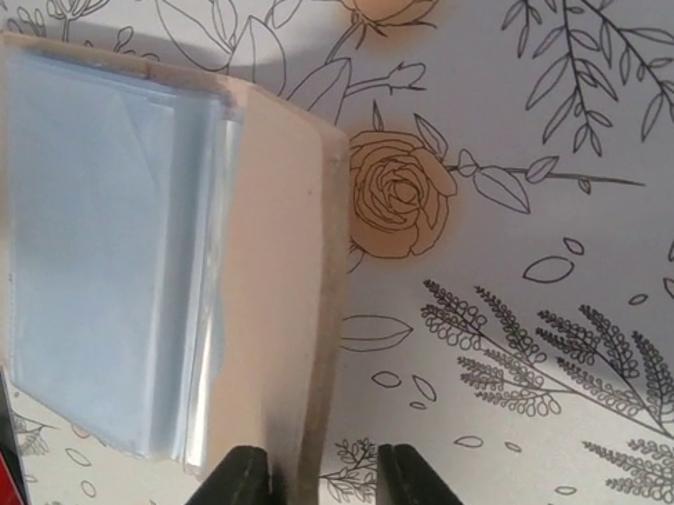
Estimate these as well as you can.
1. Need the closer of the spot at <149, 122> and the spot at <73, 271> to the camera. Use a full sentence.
Between the spot at <149, 122> and the spot at <73, 271>, the one that comes first in depth is the spot at <149, 122>.
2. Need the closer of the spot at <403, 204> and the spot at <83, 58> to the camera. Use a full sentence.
Between the spot at <403, 204> and the spot at <83, 58>, the one that comes first in depth is the spot at <403, 204>.
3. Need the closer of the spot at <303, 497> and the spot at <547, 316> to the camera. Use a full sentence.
Between the spot at <303, 497> and the spot at <547, 316>, the one that comes first in depth is the spot at <303, 497>.
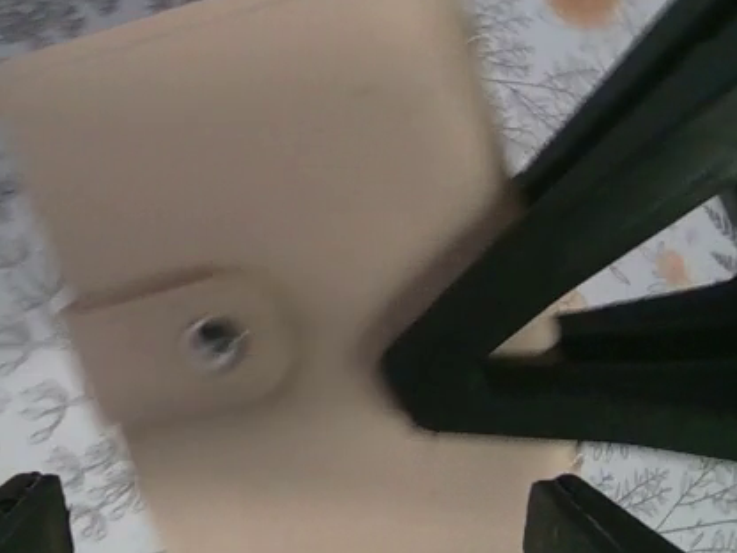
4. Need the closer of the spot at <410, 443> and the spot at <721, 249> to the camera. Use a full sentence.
Between the spot at <410, 443> and the spot at <721, 249>, the one that comes first in depth is the spot at <410, 443>.
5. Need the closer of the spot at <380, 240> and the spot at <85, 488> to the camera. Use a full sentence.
Between the spot at <380, 240> and the spot at <85, 488>, the one that comes first in depth is the spot at <380, 240>.
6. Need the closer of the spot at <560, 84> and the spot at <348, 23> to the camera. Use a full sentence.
Between the spot at <560, 84> and the spot at <348, 23>, the one that comes first in depth is the spot at <348, 23>.
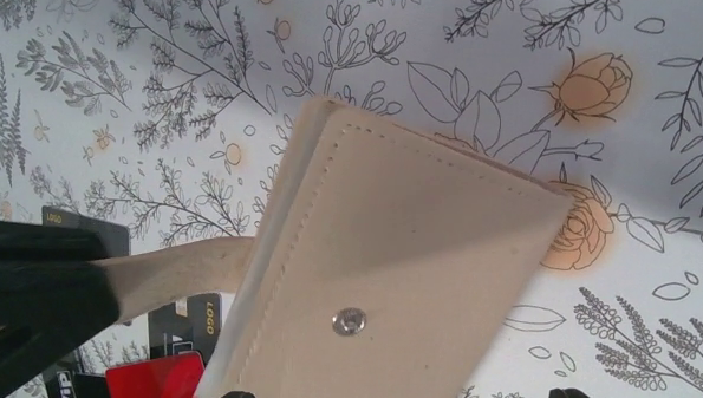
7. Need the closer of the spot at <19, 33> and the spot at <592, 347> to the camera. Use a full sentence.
Between the spot at <19, 33> and the spot at <592, 347>, the one that comes first in depth is the spot at <592, 347>.
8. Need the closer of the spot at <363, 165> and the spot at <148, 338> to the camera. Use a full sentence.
Between the spot at <363, 165> and the spot at <148, 338>, the one that comes first in depth is the spot at <363, 165>.
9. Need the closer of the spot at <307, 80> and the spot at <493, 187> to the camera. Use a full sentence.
Between the spot at <307, 80> and the spot at <493, 187>, the one that comes first in depth is the spot at <493, 187>.
